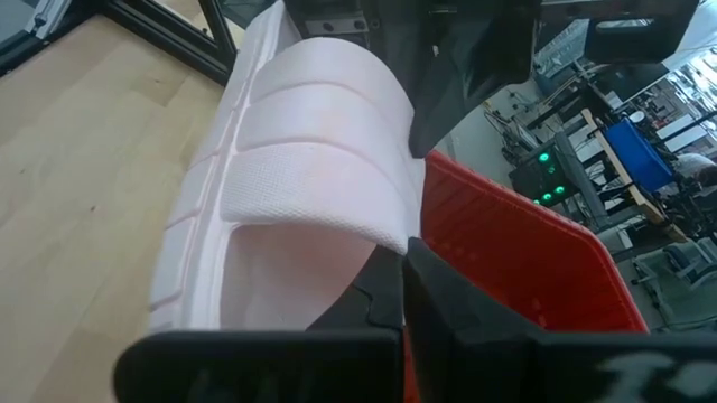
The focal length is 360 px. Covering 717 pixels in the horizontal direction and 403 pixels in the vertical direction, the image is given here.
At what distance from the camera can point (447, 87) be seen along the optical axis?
148 mm

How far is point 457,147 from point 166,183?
9.924ft

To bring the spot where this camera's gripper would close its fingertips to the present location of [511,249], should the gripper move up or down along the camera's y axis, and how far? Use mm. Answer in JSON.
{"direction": "down", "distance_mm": 69}

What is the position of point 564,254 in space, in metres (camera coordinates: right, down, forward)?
(0.367, 0.099, 0.646)

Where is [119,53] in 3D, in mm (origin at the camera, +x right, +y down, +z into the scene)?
(-341, -209, 517)

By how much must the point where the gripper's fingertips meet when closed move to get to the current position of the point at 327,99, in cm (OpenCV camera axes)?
(-2.1, -5.1, 1.1)

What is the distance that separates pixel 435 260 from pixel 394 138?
2.19 inches

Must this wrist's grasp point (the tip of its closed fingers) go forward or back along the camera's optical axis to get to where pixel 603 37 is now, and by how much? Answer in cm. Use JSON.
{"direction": "forward", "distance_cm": 6.4}

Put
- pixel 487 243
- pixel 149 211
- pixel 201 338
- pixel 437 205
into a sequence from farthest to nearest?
pixel 487 243 → pixel 437 205 → pixel 149 211 → pixel 201 338

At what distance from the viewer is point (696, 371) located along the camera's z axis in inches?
1.37

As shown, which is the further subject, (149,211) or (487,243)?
(487,243)

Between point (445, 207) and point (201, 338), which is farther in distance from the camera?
point (445, 207)

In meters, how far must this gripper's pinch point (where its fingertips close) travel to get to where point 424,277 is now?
0.03

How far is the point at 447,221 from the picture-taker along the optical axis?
0.57 m

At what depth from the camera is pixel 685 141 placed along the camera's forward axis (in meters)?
3.31

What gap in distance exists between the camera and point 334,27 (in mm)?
193

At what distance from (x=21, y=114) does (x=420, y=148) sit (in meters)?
0.47

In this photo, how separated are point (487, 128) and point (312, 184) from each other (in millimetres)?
4289

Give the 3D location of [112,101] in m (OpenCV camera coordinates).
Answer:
(-0.318, -0.126, 0.469)

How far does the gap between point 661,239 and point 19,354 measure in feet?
13.05

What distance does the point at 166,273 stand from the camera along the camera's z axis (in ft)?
0.33

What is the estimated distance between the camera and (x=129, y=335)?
0.35 meters

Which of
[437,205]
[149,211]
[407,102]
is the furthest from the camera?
[437,205]

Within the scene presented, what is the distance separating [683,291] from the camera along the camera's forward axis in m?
3.37

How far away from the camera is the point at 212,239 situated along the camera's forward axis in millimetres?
100

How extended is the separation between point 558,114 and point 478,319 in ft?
15.82

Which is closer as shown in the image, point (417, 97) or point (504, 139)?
point (417, 97)
